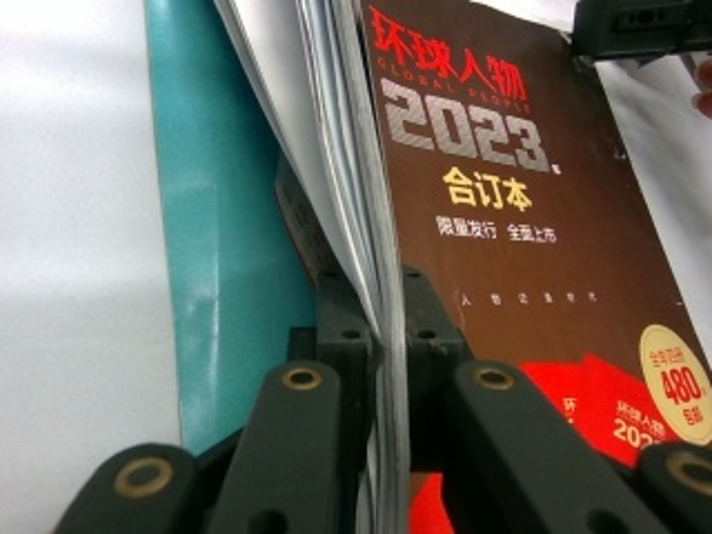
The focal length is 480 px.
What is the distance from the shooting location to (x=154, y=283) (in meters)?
0.11

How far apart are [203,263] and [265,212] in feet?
0.07

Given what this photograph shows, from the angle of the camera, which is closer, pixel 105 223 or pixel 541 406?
pixel 541 406

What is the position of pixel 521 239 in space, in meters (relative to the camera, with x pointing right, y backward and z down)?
(0.059, -0.176, -0.010)

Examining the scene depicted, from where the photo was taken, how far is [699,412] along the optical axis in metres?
0.20

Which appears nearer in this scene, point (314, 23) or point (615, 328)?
point (314, 23)

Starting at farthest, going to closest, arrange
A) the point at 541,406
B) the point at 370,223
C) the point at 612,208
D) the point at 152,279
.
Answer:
the point at 612,208
the point at 152,279
the point at 370,223
the point at 541,406

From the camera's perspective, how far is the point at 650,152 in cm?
26.4

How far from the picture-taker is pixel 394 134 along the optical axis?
0.514 feet

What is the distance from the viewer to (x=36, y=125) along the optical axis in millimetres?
109

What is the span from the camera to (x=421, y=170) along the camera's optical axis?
0.16 m

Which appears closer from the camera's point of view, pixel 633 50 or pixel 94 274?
pixel 94 274

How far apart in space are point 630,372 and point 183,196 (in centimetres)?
16.9

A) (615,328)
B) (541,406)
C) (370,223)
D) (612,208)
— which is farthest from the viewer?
(612,208)

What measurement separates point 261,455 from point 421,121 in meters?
0.14

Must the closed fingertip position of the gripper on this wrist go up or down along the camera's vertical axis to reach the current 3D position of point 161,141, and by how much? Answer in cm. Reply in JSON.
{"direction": "up", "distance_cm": 3.6}

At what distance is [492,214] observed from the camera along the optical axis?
0.564ft

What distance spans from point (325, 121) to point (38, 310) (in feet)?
0.23

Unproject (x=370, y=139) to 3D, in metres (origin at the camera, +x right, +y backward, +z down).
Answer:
(0.003, -0.091, -0.024)

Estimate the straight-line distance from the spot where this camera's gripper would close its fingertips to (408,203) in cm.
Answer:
4.3

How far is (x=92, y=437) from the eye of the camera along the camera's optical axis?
0.306ft

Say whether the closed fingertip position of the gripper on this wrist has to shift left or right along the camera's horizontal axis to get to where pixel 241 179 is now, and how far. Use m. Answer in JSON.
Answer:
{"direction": "left", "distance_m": 0.031}

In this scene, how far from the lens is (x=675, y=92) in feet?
1.04

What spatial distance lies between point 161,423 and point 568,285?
14.6 cm

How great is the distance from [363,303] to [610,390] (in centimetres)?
12.7

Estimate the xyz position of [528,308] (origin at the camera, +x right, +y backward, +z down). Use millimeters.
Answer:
(58, -165, 14)

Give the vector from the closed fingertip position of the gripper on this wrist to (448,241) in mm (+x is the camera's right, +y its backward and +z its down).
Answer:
(25, -38, -16)
